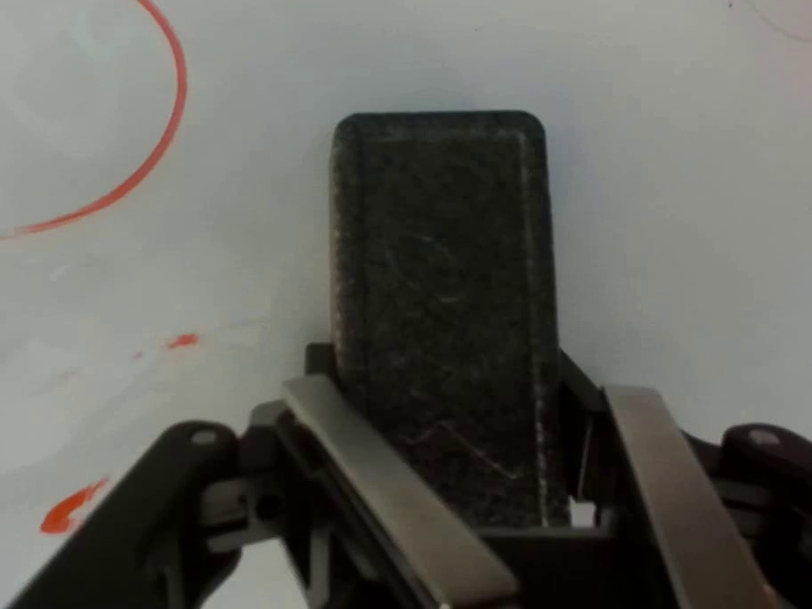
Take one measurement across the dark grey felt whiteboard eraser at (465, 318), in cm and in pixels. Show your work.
True size ≈ 4.8 cm
Edge pixels: (332, 326), (555, 314)
Size in the image = √((555 - 332)² + (326 - 314)²) = 223 px
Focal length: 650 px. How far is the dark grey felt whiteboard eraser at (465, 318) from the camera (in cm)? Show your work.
Depth = focal length · true size / size in the image = 650 · 4.8 / 223 = 14.0 cm
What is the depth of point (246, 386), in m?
0.172
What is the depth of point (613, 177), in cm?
18.0
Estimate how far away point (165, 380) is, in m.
0.172
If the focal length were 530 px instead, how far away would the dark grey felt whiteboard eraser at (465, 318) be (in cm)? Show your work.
Depth = focal length · true size / size in the image = 530 · 4.8 / 223 = 11.4 cm
